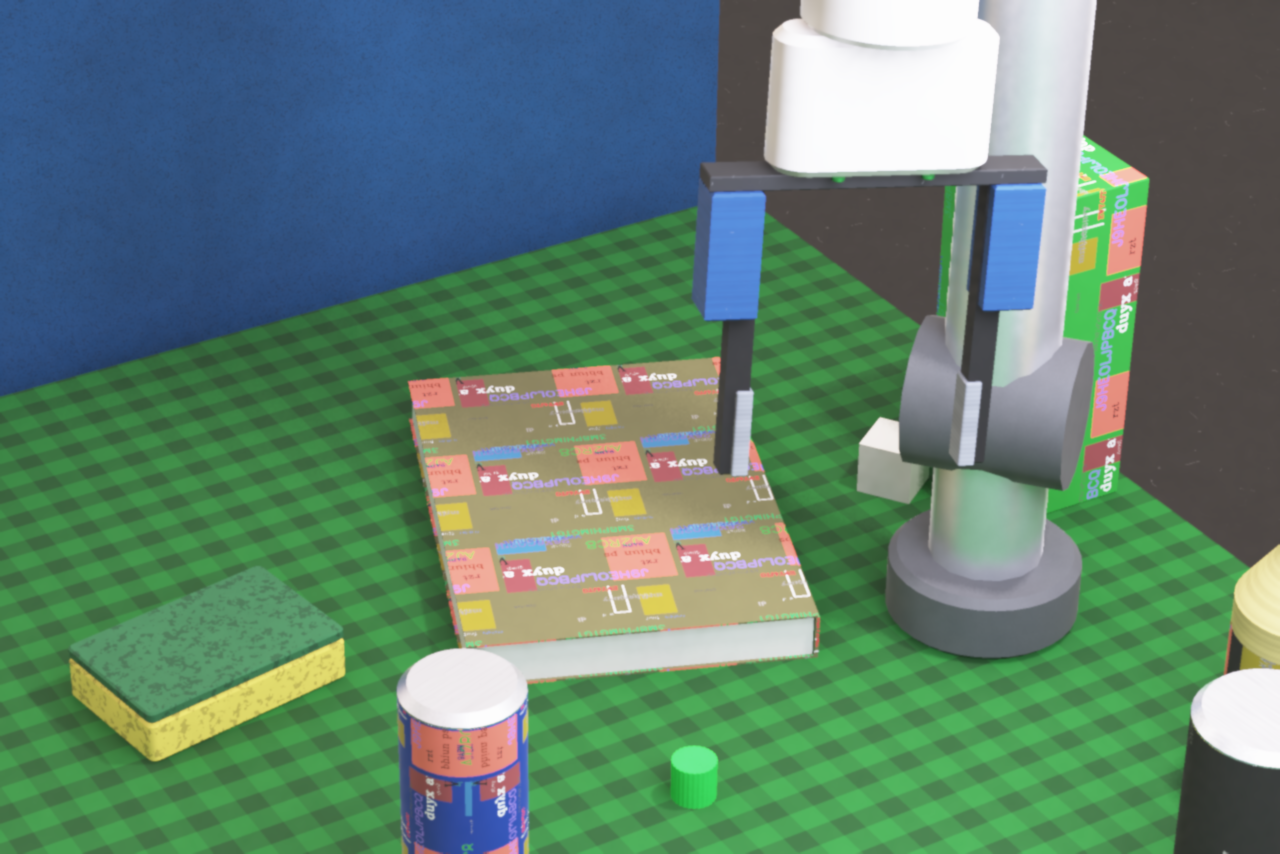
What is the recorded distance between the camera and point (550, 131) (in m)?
1.957

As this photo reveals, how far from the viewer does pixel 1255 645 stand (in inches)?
56.43

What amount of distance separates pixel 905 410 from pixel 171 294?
0.517 m

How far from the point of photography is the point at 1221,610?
1.619 meters

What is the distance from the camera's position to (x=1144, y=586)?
1.637 metres

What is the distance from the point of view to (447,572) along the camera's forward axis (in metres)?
1.628

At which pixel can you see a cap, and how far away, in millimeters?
[693,777], 1470 millimeters

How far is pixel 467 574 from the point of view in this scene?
1595 millimetres

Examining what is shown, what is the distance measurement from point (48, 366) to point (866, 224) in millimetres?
1602

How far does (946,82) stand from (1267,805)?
1.129ft

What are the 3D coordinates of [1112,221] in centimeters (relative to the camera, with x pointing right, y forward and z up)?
(23.2, 161.7, 10.1)

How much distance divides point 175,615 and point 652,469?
0.267 m

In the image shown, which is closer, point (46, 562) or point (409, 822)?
point (409, 822)

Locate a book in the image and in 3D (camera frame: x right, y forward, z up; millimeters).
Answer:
(605, 524), at (-17, 1634, -48)

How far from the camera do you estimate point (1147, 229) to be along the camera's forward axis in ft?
10.939

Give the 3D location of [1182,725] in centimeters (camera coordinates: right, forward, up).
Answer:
(25.4, 153.8, -14.0)

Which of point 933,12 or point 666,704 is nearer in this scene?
point 933,12

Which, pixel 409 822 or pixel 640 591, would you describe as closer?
pixel 409 822

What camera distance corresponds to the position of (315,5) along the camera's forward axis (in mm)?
1830
